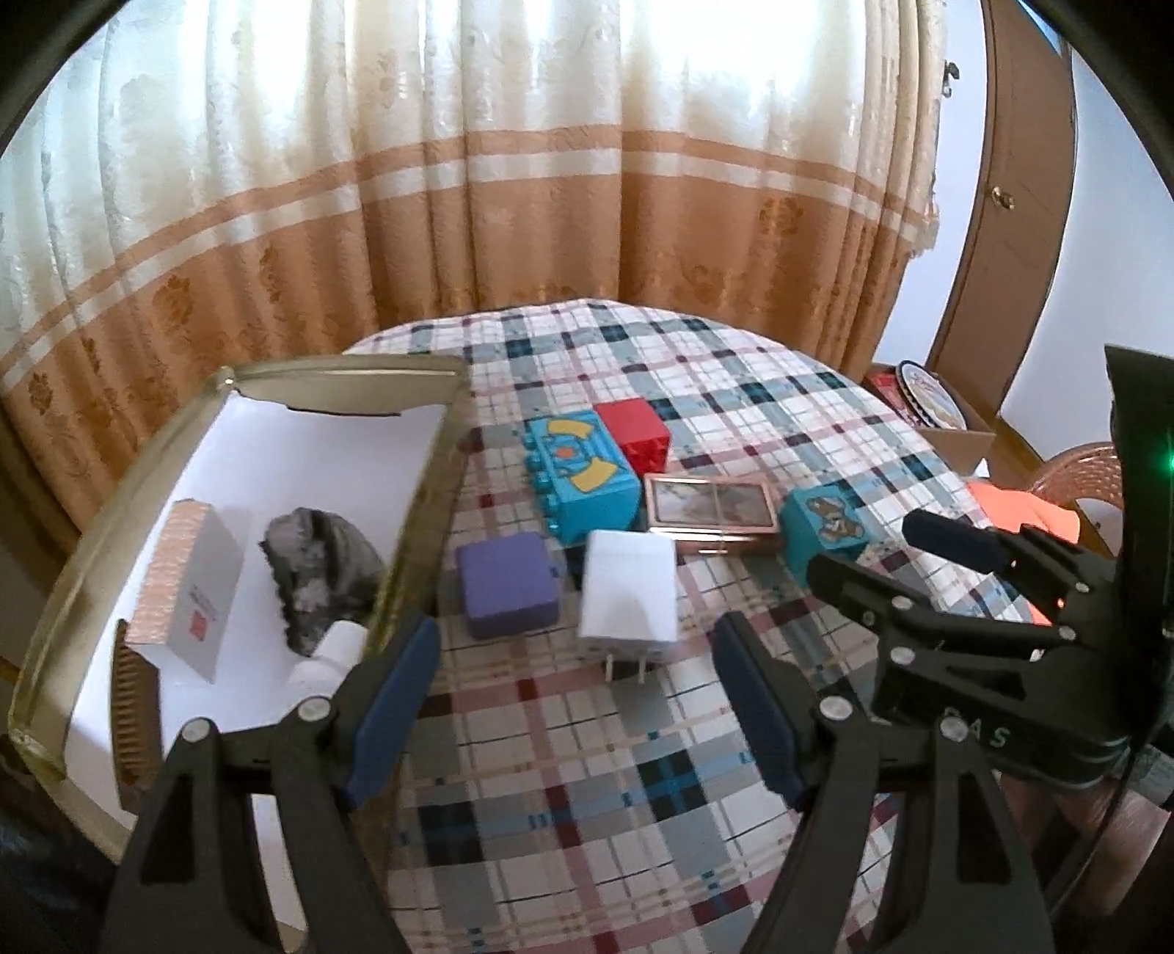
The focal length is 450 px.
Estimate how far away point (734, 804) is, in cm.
13.2
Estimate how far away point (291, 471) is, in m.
0.233
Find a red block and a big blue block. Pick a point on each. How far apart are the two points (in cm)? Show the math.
Red block: at (642, 435), depth ≈ 23.0 cm
Big blue block: at (585, 481), depth ≈ 20.6 cm
Difference in the image plane ≈ 4.0 cm
Depth difference = 23.0 - 20.6 = 2.4 cm
Straight-line distance = √(difference in the image plane² + depth difference²) = √(4.0² + 2.4²) = 4.7 cm
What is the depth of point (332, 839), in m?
0.042
